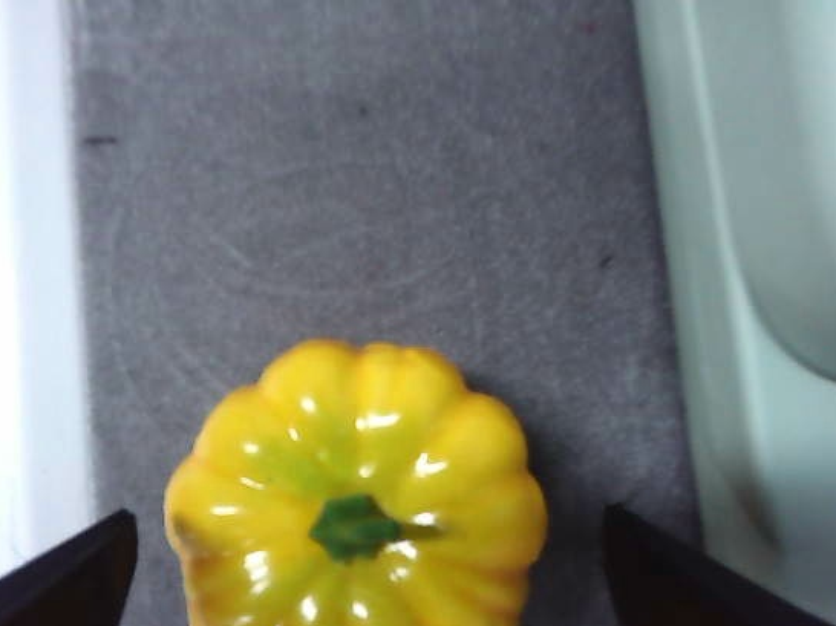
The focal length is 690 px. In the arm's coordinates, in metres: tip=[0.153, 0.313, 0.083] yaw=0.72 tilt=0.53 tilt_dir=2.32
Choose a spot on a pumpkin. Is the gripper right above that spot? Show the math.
Pumpkin: pixel (357, 528)
Where the gripper would land: (374, 528)
Offset right in the image ~ -0.003 m
Offset up in the image ~ 0.000 m
Image right, in the arm's axes = (cos(yaw), sin(yaw)) = (cos(0.72), sin(0.72)) = (0.752, 0.659)
Image up, in the arm's axes = (-sin(yaw), cos(yaw)) = (-0.659, 0.752)
Move = offset right * image right + offset up * image up = -0.003 * (0.752, 0.659) + 0.000 * (-0.659, 0.752) = (-0.002, -0.002) m
New position = tip + move = (0.153, 0.313) + (-0.002, -0.002) = (0.151, 0.311) m
Distance to move = sqrt((-0.002)**2 + (-0.002)**2) = 0.003 m
Lined up (within 0.02 m)? 0.003 < 0.02, so yes
